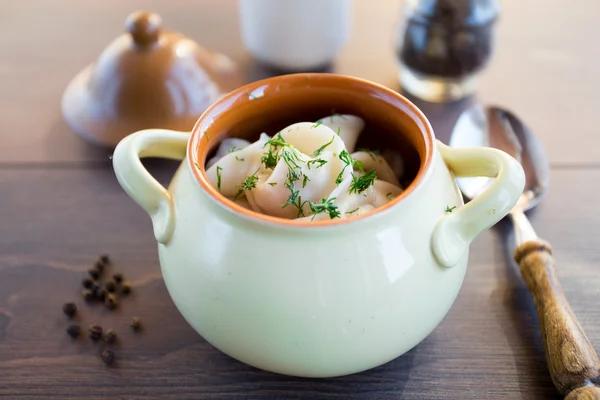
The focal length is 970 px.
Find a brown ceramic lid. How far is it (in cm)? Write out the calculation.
Position in the image: (146, 84)
Edge pixels: (62, 110), (228, 58)
Span in the image = √((228 − 62)² + (110 − 58)²) = 174 px
True span ≈ 9.2 cm
Depth = focal length × true span ÷ span in the image = 970 × 9.2 ÷ 174 = 51.3 cm
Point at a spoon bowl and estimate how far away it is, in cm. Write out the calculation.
Position in the image: (507, 142)
Edge pixels: (464, 111), (545, 194)
Span in the image = √((545 − 464)² + (194 − 111)²) = 116 px
True span ≈ 6.0 cm
Depth = focal length × true span ÷ span in the image = 970 × 6.0 ÷ 116 = 50.2 cm
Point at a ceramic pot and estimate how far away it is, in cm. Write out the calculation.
Position in the image: (314, 260)
Edge pixels: (155, 230), (500, 218)
Span in the image = √((500 − 155)² + (230 − 218)²) = 345 px
True span ≈ 12.9 cm
Depth = focal length × true span ÷ span in the image = 970 × 12.9 ÷ 345 = 36.3 cm
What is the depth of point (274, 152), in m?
0.40
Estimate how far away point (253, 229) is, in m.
0.35
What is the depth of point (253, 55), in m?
0.59
